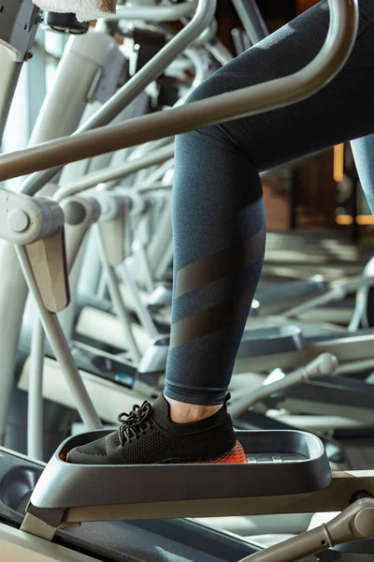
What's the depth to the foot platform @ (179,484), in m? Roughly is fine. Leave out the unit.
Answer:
1.6
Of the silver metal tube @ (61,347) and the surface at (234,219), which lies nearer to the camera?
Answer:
surface at (234,219)
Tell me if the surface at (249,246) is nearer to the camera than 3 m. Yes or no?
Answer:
Yes.
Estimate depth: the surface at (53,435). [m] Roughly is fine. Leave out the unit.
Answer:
2.8
